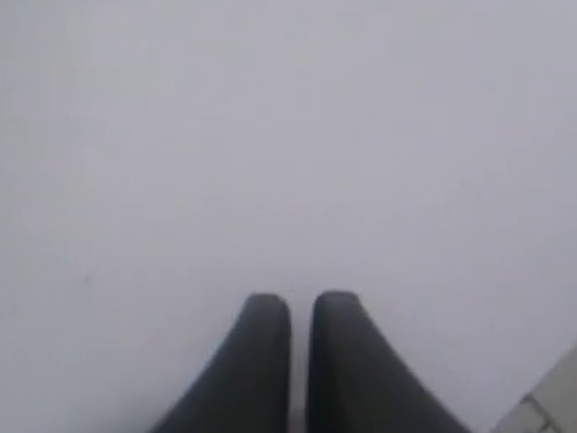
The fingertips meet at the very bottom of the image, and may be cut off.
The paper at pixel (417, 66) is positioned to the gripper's right.
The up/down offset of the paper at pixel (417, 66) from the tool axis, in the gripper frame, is 3.9cm up.
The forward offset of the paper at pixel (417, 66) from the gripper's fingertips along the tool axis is 5.3cm.
